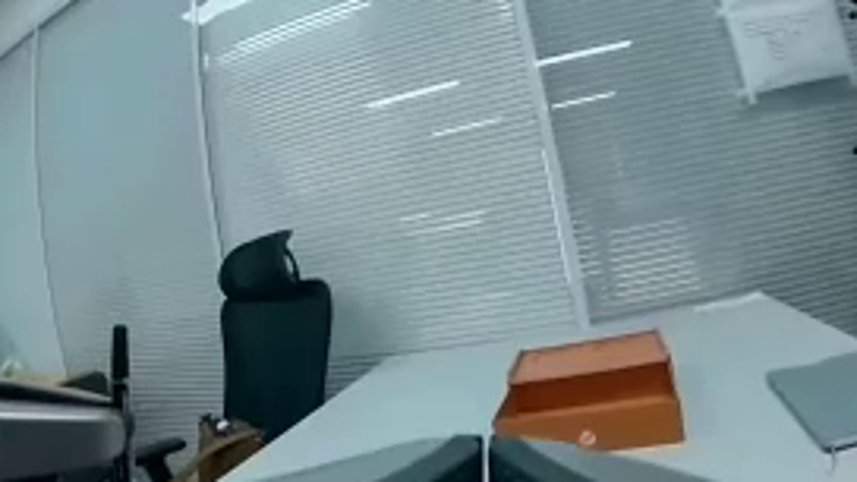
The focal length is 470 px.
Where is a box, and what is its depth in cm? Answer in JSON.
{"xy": [593, 392], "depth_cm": 67.4}
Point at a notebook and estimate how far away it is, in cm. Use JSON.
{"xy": [855, 398], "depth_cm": 46.1}
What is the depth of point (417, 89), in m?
1.33
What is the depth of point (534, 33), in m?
1.27
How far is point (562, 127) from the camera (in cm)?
124.7
